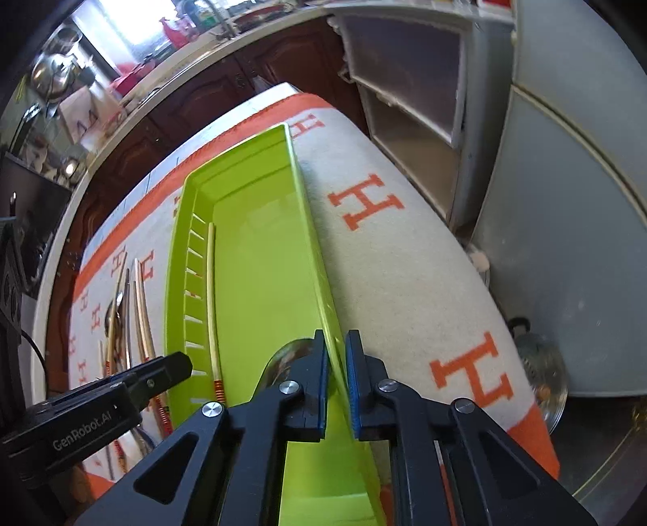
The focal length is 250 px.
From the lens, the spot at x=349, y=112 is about 89.8 cm away.
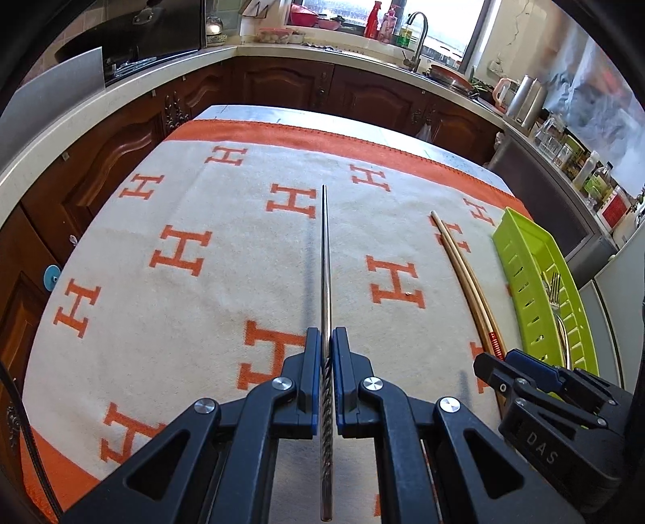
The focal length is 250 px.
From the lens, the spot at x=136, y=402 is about 10.5 cm away.
